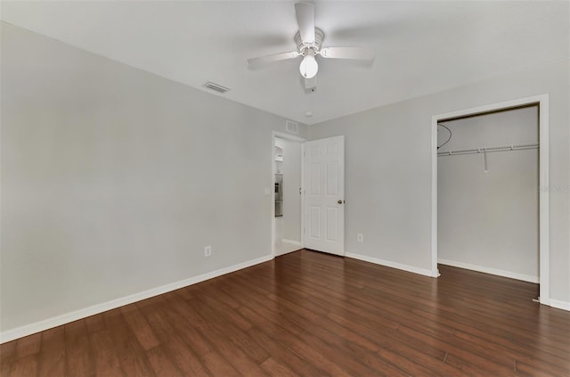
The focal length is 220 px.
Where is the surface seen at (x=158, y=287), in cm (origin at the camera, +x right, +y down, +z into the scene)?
(-148, 116, 263)

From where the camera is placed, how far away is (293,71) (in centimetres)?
258

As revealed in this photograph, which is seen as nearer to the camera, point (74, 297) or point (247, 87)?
point (74, 297)

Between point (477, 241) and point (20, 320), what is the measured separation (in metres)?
5.30

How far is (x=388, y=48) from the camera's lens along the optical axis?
84.5 inches

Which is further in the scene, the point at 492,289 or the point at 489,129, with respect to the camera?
the point at 489,129

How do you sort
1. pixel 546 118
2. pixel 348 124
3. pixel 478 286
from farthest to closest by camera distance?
pixel 348 124 > pixel 478 286 > pixel 546 118

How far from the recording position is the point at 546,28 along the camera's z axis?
1886 mm

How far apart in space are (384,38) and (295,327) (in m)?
2.70

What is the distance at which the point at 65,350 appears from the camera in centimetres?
173

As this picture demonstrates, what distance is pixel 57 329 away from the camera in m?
1.98

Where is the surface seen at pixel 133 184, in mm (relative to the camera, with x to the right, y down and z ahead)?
(-1670, -49, 2463)

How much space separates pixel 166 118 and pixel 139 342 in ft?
7.58

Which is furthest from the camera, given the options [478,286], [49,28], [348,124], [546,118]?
[348,124]

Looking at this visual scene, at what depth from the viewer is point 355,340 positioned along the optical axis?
1823 mm

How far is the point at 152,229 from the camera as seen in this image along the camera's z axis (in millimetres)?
2598

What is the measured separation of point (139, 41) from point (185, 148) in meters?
1.17

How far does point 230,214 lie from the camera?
3.34m

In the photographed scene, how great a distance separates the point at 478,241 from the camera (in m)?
3.33

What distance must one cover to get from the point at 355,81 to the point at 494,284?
314cm

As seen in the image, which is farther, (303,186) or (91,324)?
(303,186)

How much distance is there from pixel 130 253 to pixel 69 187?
86cm

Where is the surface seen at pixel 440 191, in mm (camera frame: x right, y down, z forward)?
(2545, 44, 3668)
